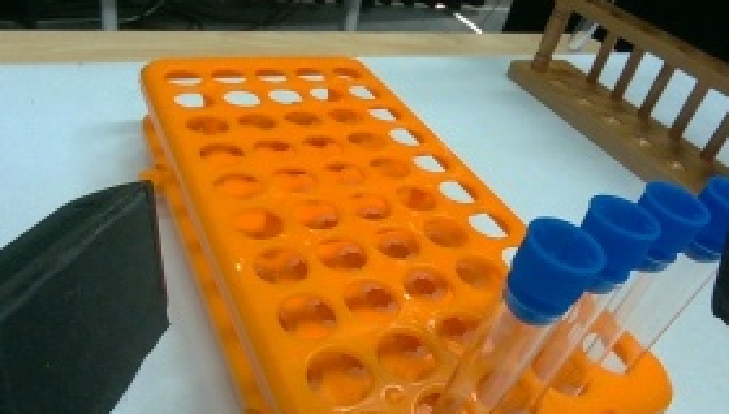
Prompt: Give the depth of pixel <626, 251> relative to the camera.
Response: 122 mm

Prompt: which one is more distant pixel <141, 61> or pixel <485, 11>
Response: Pixel <485, 11>

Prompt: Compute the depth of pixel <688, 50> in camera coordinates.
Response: 365 mm

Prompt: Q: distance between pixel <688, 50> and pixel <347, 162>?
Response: 269 mm

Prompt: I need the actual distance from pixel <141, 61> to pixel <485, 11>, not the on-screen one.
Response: 2662 mm

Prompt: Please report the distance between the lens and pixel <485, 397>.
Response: 136 mm

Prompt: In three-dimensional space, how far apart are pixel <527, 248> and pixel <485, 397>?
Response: 45 mm

